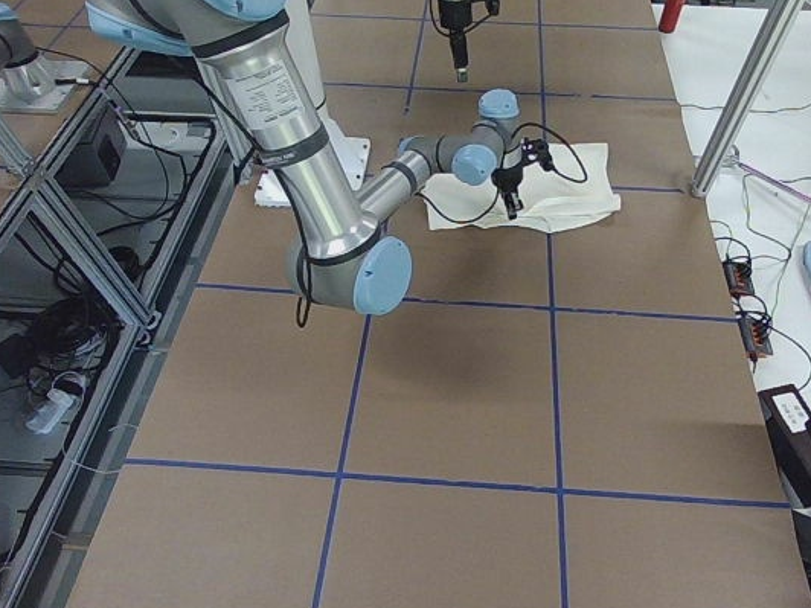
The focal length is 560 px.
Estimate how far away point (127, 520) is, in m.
0.97
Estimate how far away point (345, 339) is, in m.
1.19
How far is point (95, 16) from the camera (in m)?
0.64
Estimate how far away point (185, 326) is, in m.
1.20
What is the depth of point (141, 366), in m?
2.11
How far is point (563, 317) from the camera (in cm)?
122.3
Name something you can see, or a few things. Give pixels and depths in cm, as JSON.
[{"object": "aluminium side frame", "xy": [72, 255], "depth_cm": 174.1}, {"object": "white hook reacher stick", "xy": [737, 157], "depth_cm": 167.0}]
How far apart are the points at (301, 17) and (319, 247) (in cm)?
61.4
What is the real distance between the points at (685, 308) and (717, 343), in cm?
10.2
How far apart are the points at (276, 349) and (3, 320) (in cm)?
155.8
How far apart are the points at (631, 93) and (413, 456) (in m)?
1.30
